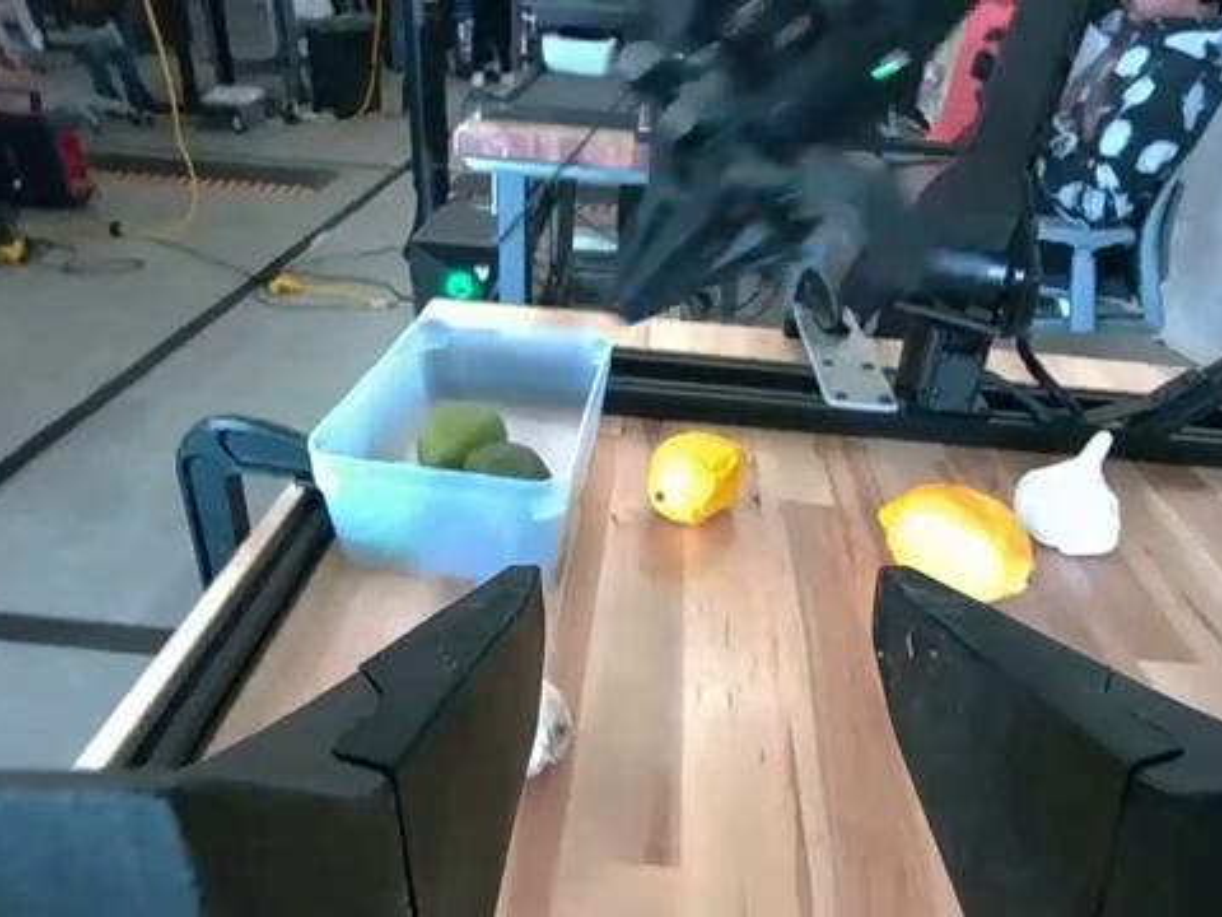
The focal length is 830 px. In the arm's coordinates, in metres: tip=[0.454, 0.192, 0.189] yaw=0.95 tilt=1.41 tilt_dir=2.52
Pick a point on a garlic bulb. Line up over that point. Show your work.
Garlic bulb: pixel (1065, 505)
Where the gripper would land: below the image
Offset right in the image ≈ 0.231 m
Offset up in the image ≈ 0.308 m
Image right, in the arm's axes = (cos(yaw), sin(yaw)) = (cos(0.95), sin(0.95)) = (0.582, 0.813)
Image up, in the arm's axes = (-sin(yaw), cos(yaw)) = (-0.813, 0.582)
Move = offset right * image right + offset up * image up = 0.231 * (0.582, 0.813) + 0.308 * (-0.813, 0.582) = (-0.116, 0.367) m
Target = tip + move = (0.454, 0.192) + (-0.116, 0.367) = (0.338, 0.559) m
Distance to move = sqrt((-0.116)^2 + 0.367^2) = 0.385 m
Lined up to begin with (within 0.02 m)? 0.385 >= 0.02, so no
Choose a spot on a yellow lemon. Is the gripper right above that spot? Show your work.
Yellow lemon: pixel (953, 531)
Where the gripper would land: below the image
Offset right in the image ≈ 0.149 m
Offset up in the image ≈ 0.260 m
Image right, in the arm's axes = (cos(yaw), sin(yaw)) = (cos(0.95), sin(0.95)) = (0.582, 0.813)
Image up, in the arm's axes = (-sin(yaw), cos(yaw)) = (-0.813, 0.582)
Move = offset right * image right + offset up * image up = 0.149 * (0.582, 0.813) + 0.260 * (-0.813, 0.582) = (-0.125, 0.272) m
Target = tip + move = (0.454, 0.192) + (-0.125, 0.272) = (0.329, 0.464) m
Distance to move = sqrt((-0.125)^2 + 0.272^2) = 0.299 m
Lined up (within 0.02 m)? 0.299 >= 0.02, so no
